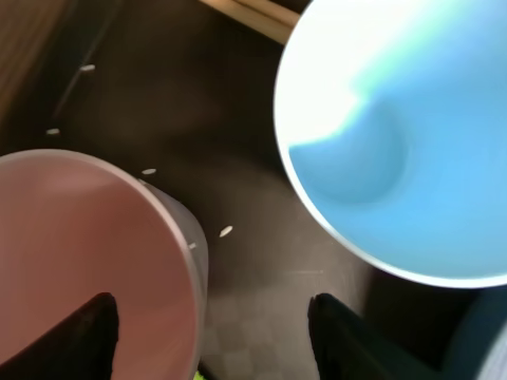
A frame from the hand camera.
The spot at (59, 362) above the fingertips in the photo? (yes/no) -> No.
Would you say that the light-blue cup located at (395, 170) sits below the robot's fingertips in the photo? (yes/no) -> No.
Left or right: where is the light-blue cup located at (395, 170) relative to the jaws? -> My answer: right.
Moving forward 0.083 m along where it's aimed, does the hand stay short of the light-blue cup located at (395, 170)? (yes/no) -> No
